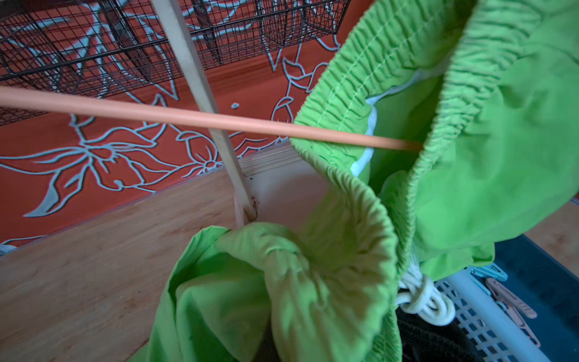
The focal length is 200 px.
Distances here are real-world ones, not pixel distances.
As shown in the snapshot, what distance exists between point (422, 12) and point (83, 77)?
507 mm

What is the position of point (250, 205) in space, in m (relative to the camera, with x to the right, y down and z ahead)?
(-0.084, 0.056, 0.404)

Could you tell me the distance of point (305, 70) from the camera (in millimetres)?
534

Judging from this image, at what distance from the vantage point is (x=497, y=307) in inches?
8.45

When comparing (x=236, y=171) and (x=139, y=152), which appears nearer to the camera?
(x=236, y=171)

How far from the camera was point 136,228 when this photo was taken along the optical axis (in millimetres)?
455

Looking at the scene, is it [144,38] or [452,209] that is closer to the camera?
[452,209]

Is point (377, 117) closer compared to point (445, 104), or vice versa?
point (445, 104)

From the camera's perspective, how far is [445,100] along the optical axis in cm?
7.9

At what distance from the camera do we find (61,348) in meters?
0.318

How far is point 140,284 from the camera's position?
372 millimetres

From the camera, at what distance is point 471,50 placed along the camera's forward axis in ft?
0.240

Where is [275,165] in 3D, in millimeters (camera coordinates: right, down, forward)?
(-45, -25, 526)

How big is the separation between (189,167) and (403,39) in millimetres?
567

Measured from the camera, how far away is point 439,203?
0.420 ft

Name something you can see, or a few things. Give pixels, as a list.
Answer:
- orange hanger [188,118]

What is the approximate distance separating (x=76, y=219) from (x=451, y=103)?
73.5 cm
